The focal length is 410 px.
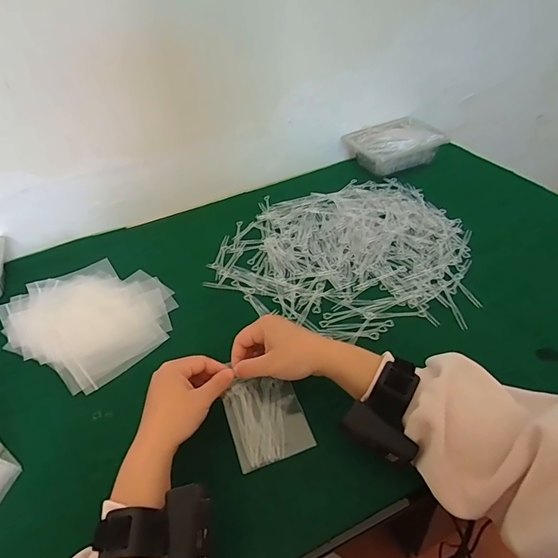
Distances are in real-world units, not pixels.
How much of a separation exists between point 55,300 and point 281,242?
1.140ft

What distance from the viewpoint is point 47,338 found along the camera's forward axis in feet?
1.78

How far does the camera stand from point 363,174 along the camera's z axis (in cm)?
81.5

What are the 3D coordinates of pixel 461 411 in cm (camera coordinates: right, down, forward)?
(16.5, 12.0, 37.9)

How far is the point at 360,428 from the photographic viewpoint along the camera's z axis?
0.39 meters

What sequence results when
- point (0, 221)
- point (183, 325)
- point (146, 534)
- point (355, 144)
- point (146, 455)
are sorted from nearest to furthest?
point (146, 534)
point (146, 455)
point (183, 325)
point (0, 221)
point (355, 144)

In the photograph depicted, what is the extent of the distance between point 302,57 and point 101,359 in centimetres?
62.4

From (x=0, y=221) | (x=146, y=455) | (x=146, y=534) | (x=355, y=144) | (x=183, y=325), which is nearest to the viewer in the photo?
(x=146, y=534)

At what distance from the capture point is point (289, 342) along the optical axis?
0.44m

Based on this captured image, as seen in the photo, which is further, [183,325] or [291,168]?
[291,168]

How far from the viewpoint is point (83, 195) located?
747 mm

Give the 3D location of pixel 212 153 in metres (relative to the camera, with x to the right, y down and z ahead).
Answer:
(-0.129, -0.243, 0.798)

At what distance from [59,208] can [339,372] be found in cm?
59.4

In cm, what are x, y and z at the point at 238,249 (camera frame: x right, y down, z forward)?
(-6.7, -5.0, 68.3)

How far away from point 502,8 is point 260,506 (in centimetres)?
103.5

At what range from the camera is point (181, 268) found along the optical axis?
660 mm

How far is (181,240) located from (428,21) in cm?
77.3

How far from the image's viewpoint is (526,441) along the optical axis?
1.119 ft

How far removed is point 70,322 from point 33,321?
4.9 centimetres

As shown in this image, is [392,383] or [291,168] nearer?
[392,383]

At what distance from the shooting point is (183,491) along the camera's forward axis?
1.111 ft

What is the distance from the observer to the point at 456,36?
92.6cm
